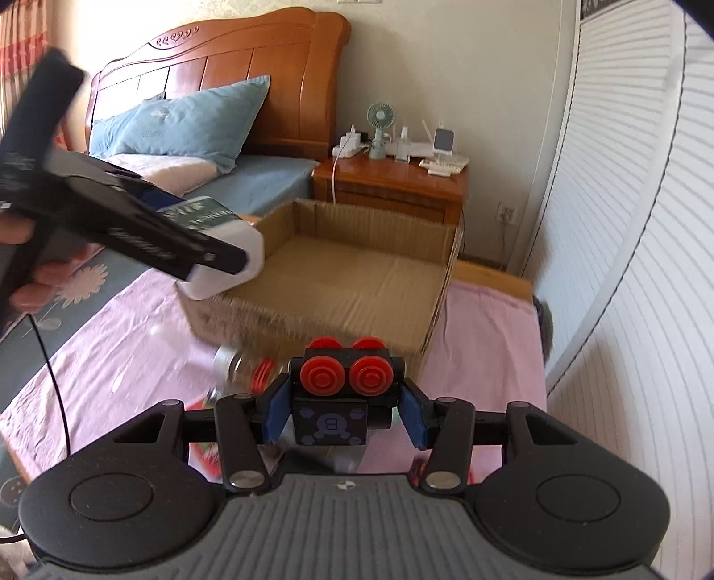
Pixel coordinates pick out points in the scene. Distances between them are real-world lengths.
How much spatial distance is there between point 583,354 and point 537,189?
83.4 centimetres

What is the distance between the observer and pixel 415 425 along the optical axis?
0.331ft

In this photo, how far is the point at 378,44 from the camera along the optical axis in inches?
37.56

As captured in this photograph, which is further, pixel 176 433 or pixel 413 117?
pixel 413 117

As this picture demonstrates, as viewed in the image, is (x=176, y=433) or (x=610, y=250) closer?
(x=176, y=433)

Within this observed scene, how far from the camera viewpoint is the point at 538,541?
0.117ft

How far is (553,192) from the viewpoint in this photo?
97.4 cm

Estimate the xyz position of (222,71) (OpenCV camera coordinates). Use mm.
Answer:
(-511, -968, 1049)

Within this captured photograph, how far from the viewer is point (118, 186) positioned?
0.157 metres

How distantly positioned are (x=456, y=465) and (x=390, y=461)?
8.35 inches

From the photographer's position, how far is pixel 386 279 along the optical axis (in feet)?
1.376

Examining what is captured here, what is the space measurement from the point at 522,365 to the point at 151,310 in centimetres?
45.7

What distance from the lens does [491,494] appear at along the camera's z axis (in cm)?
5.0

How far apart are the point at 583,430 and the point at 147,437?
604 millimetres

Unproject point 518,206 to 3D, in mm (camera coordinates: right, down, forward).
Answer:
(693, -401, 1168)

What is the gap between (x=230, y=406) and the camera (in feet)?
0.296

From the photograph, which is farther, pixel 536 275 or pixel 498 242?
pixel 498 242

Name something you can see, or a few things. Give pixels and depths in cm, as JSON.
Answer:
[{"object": "pink cloth", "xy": [134, 330], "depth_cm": 35.6}, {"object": "black toy block", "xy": [339, 402], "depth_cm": 12.4}]
